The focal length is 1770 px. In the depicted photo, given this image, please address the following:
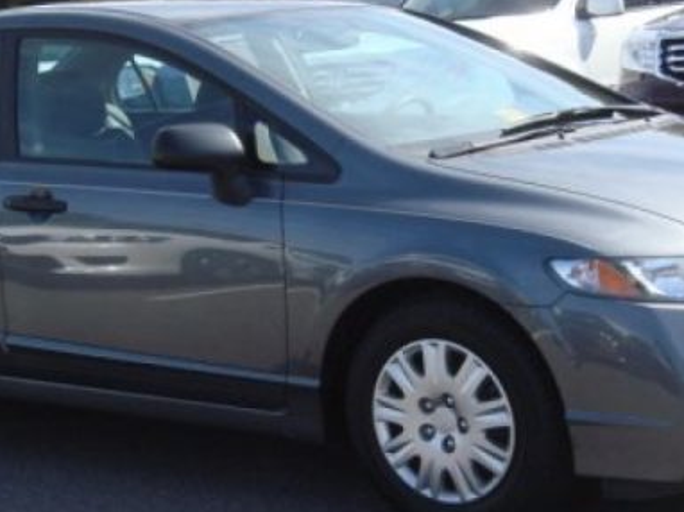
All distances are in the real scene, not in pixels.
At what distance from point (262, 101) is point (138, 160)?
1.80 ft

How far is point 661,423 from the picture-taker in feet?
15.8

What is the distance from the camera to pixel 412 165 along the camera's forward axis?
17.6 feet

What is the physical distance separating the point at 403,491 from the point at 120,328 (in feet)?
3.96

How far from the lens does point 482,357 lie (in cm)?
506

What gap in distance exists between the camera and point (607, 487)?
4.98 meters

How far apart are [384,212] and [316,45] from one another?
100 cm

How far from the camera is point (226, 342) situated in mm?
5637

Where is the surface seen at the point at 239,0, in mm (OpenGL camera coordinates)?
(-380, 941, -6563)

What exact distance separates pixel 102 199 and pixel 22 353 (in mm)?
706

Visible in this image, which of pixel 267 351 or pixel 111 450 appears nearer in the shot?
pixel 267 351

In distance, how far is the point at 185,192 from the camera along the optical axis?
5.74 m

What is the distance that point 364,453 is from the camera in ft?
17.6

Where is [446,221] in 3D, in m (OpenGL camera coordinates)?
(0.30, 0.10, -5.15)

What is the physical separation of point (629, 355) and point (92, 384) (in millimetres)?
2062

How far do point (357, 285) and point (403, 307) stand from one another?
0.51 ft

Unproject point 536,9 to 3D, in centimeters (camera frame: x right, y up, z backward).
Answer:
(150, 190, -1376)

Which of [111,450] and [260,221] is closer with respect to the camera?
[260,221]

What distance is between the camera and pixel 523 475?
502cm

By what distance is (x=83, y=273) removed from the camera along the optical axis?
5984 millimetres

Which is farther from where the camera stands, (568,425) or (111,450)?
(111,450)
